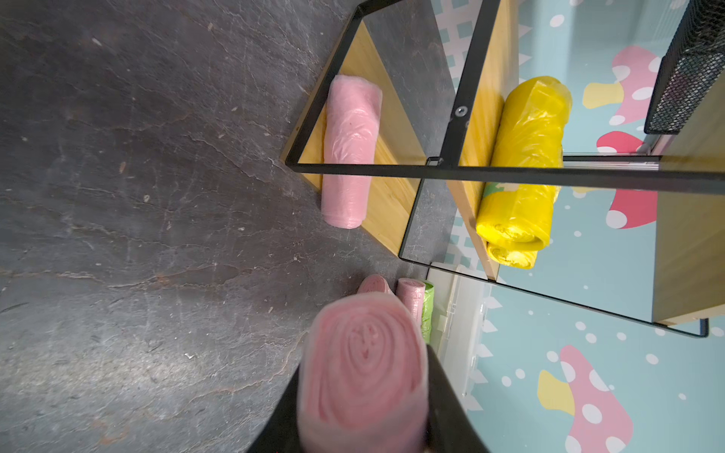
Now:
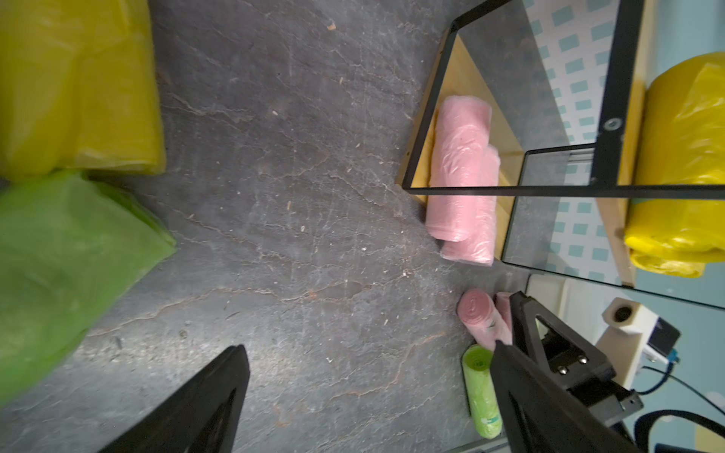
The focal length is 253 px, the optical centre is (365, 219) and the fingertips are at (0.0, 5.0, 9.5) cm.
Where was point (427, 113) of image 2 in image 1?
[322, 89]
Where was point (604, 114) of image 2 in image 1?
[457, 102]
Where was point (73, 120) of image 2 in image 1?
out of view
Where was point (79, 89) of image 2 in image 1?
out of view
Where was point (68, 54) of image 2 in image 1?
out of view
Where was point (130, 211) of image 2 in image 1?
out of view
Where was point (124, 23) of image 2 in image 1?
out of view
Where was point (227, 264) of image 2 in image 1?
[2, 236]
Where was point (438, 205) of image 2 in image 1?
[333, 190]
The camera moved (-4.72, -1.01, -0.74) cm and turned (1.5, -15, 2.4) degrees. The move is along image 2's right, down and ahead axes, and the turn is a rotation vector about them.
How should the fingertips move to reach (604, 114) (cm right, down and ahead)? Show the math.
In image 1: (457, 102)
Lens distortion: small
With the camera's turn undone = (457, 102) rotated by (-1.5, 15, -2.4) degrees = (534, 88)
Parallax in x = 534 - 604 = -70 px
Pixels from centre = 534 - 365 = 169 px
Depth = (focal length * move right - pixels from centre * move ahead) / parallax = (253 * (-4.72) - 169 * (-0.74)) / (-70) = (-1194.16 - (-125.06)) / (-70) = -1069.1 / (-70) = 15.3 cm
Right of the camera ~ 14.5 cm
Down from the camera ~ -6.0 cm
From the fingertips = (right, down, depth) - fingertips = (14.5, -6.0, 15.3) - (0.0, 5.0, 9.5) = (14.5, -11.0, 5.8) cm
Between the fingers? no
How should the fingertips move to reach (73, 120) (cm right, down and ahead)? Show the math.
In image 1: out of view, so can't triangulate
Depth by eye ~ 9.7 cm
Right of the camera ~ -11.3 cm
Down from the camera ~ -3.6 cm
From the fingertips = (right, down, depth) - fingertips = (-11.3, -3.6, 9.7) - (0.0, 5.0, 9.5) = (-11.3, -8.6, 0.2) cm
Between the fingers? no
